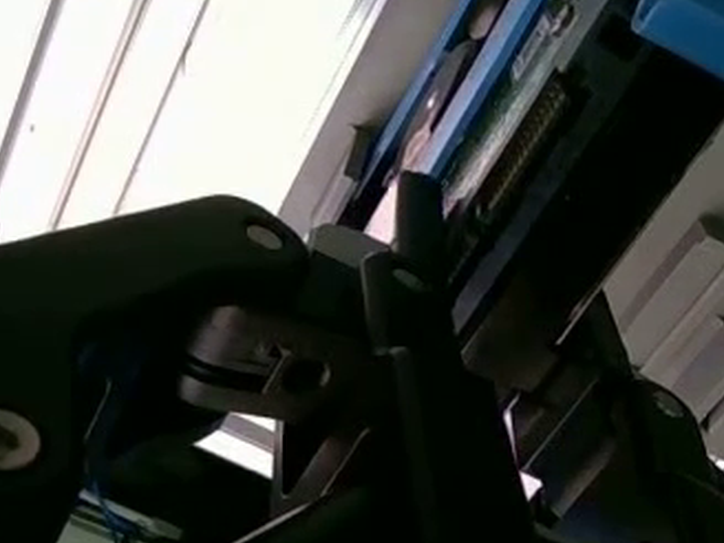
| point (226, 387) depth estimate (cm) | 11 |
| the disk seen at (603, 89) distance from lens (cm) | 11 |
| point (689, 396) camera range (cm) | 28 |
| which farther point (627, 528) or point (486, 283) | point (486, 283) |
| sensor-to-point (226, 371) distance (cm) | 11 |
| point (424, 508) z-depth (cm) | 8 |
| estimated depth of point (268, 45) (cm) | 27 |
